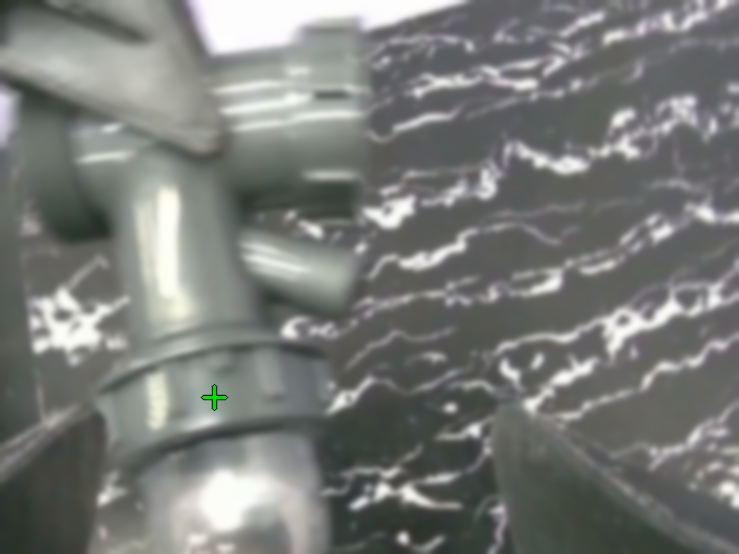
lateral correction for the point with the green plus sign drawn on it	Left
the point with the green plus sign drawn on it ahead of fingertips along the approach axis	1.6 cm
